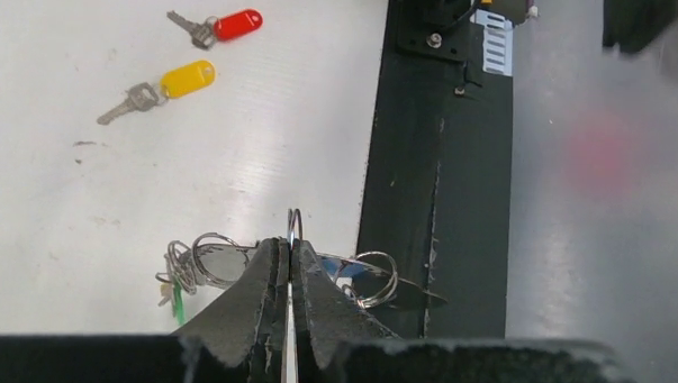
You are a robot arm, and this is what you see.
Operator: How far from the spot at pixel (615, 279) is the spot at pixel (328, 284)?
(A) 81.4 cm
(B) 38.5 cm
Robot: B
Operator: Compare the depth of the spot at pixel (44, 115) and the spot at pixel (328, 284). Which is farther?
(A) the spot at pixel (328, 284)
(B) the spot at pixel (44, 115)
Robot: B
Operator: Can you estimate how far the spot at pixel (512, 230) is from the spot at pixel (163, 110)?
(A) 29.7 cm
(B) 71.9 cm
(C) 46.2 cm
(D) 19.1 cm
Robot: A
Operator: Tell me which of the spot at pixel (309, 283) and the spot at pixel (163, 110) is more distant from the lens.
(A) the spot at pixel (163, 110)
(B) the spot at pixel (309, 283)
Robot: A
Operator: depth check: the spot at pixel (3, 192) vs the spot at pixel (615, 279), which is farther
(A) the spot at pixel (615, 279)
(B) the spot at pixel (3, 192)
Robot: A
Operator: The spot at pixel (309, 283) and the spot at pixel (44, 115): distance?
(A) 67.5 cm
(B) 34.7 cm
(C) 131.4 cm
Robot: B
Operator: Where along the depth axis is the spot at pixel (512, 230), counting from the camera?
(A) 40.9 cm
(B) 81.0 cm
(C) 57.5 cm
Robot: A
